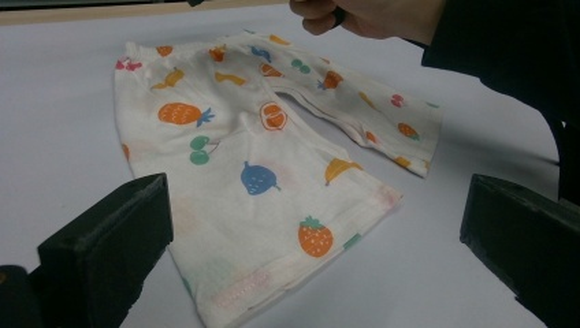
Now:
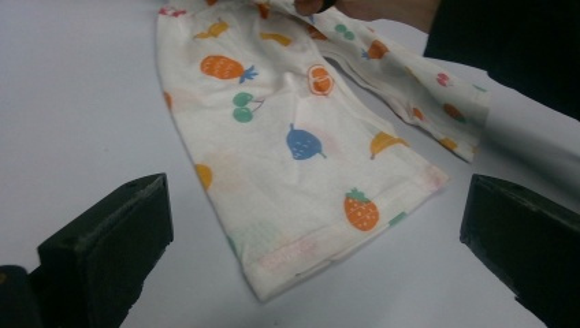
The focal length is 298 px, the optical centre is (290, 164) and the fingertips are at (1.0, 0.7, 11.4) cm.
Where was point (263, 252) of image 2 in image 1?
[217, 290]
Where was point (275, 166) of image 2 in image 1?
[230, 203]
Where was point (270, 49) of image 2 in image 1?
[226, 91]
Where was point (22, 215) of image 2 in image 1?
out of view
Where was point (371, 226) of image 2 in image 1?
[324, 251]
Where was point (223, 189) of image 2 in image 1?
[179, 232]
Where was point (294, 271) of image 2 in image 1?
[247, 305]
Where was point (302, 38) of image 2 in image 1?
[256, 79]
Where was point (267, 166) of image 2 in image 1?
[222, 204]
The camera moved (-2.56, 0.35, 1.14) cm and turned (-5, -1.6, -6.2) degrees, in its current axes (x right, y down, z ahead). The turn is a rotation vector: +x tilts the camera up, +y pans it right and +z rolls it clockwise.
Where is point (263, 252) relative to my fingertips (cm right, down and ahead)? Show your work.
Same point in image 1: (217, 290)
Lens distortion: small
Without the rotation = (217, 290) rotated by (5, 1.6, 6.2) degrees = (217, 252)
Parallax in x = 217 - 263 = -46 px
Pixels from centre = 217 - 290 = -73 px
Depth = (focal length * move right - pixels from centre * move ahead) / parallax = (298 * (-2.56) - (-73) * 1.14) / (-46) = (-762.88 - (-83.22)) / (-46) = -679.66 / (-46) = 14.8 cm
Right of the camera = (x - centre x) * depth / focal length = (263 - 290) * 14.8 / 298 = -1.3 cm
Down from the camera = (y - centre y) * depth / focal length = (252 - 164) * 14.8 / 298 = 4.4 cm
From the fingertips = (right, down, depth) - fingertips = (-1.3, 4.4, 14.8) - (1.0, 0.7, 11.4) = (-2.3, 3.7, 3.4) cm
Would the fingertips close on that exact spot? no
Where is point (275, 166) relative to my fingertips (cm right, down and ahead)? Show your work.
Same point in image 1: (230, 203)
Lens distortion: small
Without the rotation = (230, 203) rotated by (5, 1.6, 6.2) degrees = (237, 171)
Parallax in x = 237 - 275 = -38 px
Pixels from centre = 237 - 290 = -53 px
Depth = (focal length * move right - pixels from centre * move ahead) / parallax = (298 * (-2.56) - (-53) * 1.14) / (-38) = (-762.88 - (-60.42)) / (-38) = -702.46 / (-38) = 18.5 cm
Right of the camera = (x - centre x) * depth / focal length = (275 - 290) * 18.5 / 298 = -0.9 cm
Down from the camera = (y - centre y) * depth / focal length = (166 - 164) * 18.5 / 298 = 0.1 cm
From the fingertips = (right, down, depth) - fingertips = (-0.9, 0.1, 18.5) - (1.0, 0.7, 11.4) = (-1.9, -0.6, 7.1) cm
Would the fingertips close on that exact spot? no
